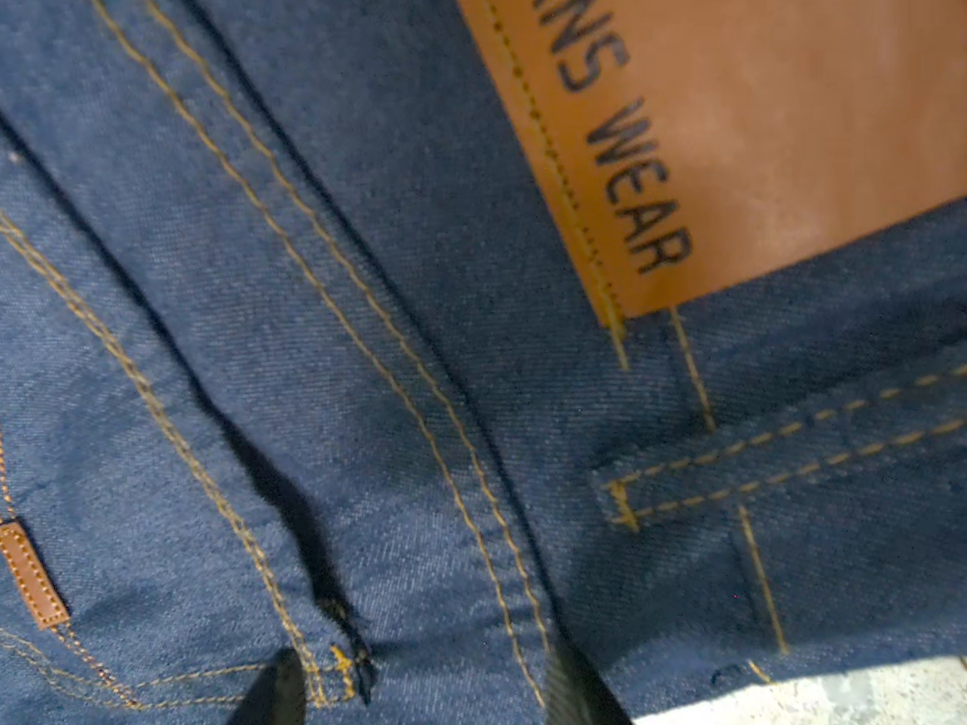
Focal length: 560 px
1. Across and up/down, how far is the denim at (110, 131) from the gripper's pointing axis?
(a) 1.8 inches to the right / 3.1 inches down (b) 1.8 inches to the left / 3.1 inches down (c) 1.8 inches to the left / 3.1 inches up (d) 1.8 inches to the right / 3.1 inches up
(c) 1.8 inches to the left / 3.1 inches up
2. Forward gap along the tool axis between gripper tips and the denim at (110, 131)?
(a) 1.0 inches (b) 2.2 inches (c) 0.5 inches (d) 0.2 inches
(a) 1.0 inches
